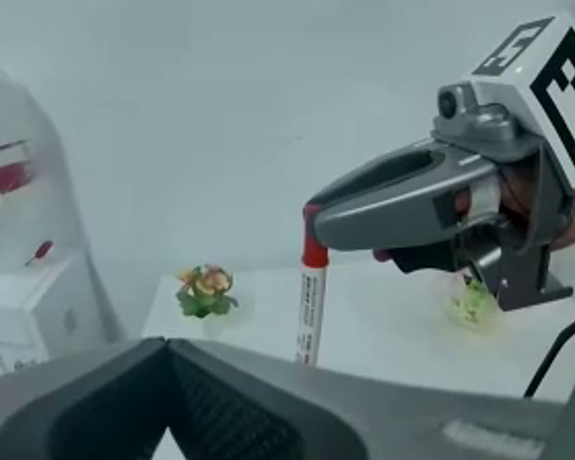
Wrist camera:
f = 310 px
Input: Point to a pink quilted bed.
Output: No pink quilted bed in this image
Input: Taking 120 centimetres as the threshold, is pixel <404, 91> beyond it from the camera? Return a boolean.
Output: False
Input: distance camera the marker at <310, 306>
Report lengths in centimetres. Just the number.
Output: 20.2
